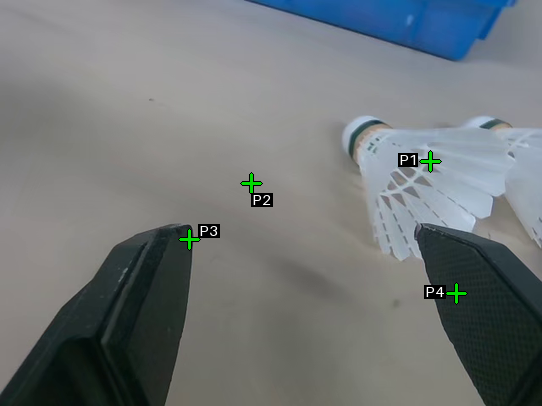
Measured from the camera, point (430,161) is 16 cm away.
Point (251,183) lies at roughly 16 cm from the camera.
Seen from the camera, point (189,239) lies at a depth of 9 cm.
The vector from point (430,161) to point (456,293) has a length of 10 cm.
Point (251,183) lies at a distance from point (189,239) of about 7 cm.
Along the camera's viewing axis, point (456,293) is 8 cm out.
